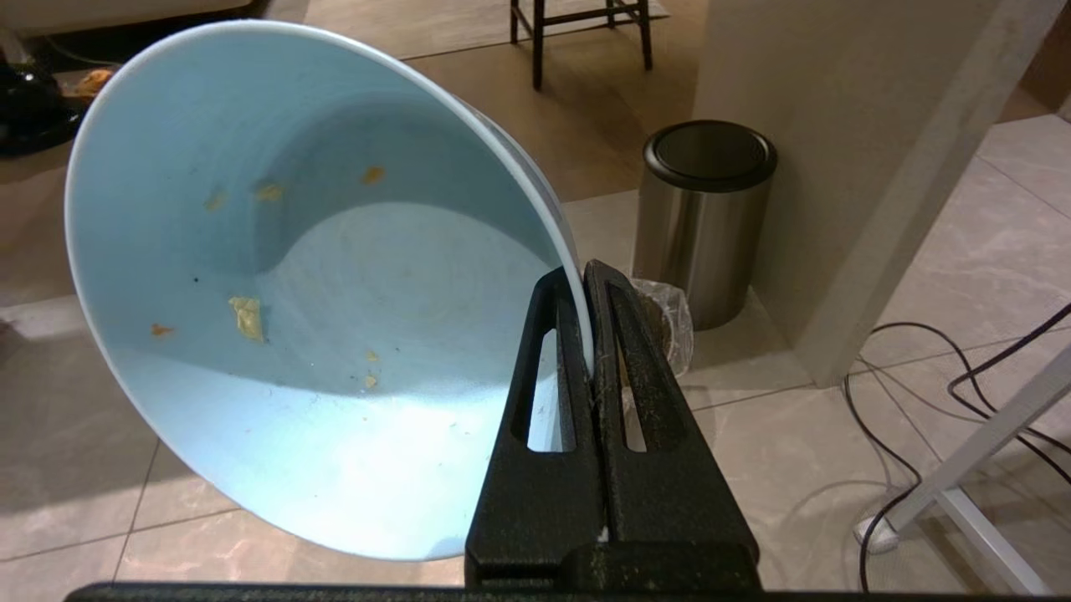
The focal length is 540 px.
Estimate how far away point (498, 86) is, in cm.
181.9
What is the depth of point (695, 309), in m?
0.972
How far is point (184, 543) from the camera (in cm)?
80.4
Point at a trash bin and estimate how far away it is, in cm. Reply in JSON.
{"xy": [708, 157], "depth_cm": 86.2}
